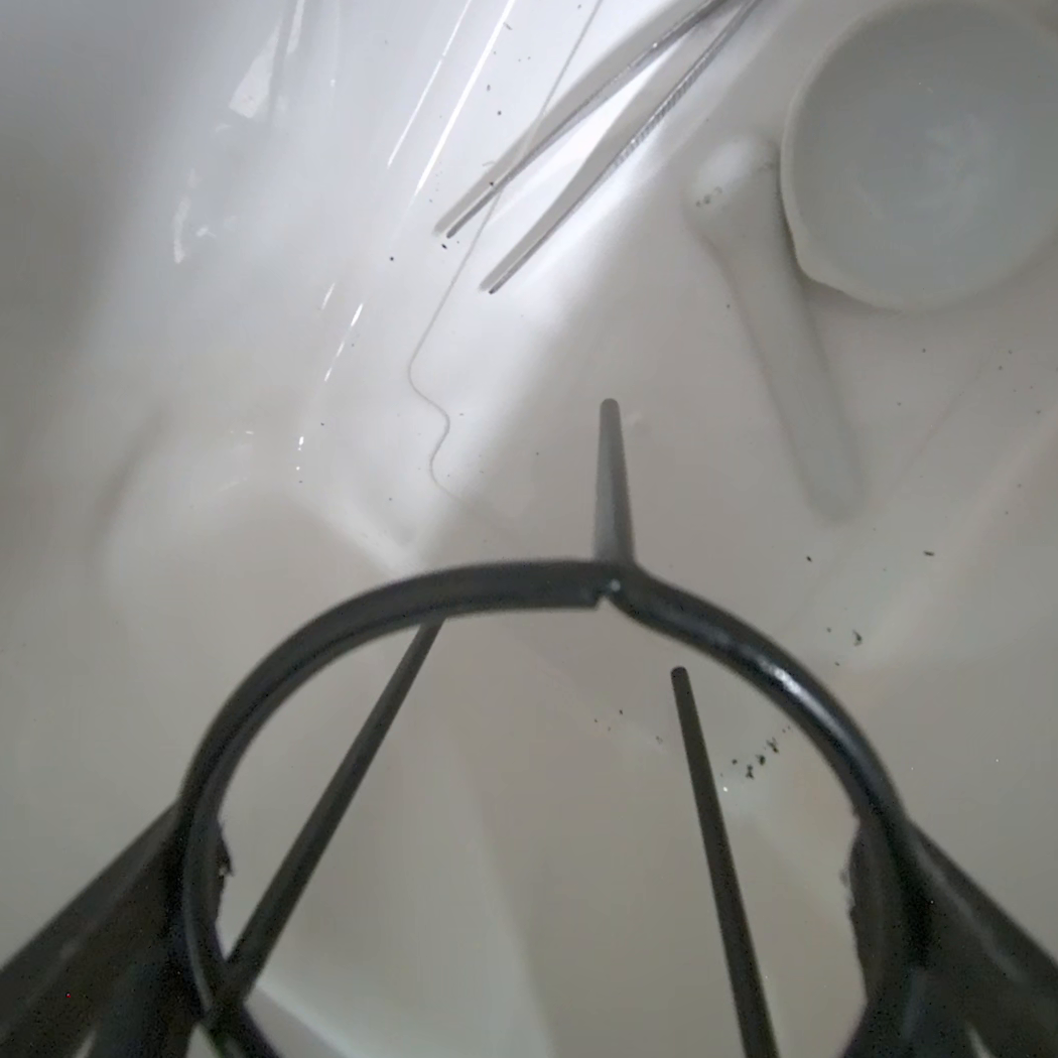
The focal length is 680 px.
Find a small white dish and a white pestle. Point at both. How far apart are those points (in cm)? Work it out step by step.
Small white dish: pixel (931, 152), depth ≈ 15.4 cm
White pestle: pixel (736, 215), depth ≈ 17.1 cm
Offset in the image plane ≈ 4.0 cm
Depth offset = 17.1 − 15.4 = 1.7 cm
Distance = √(offset in the image plane² + depth offset²) = √(4.0² + 1.7²) = 4.3 cm
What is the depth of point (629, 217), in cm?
19.0
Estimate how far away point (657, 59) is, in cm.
18.1
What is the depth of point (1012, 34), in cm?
14.6
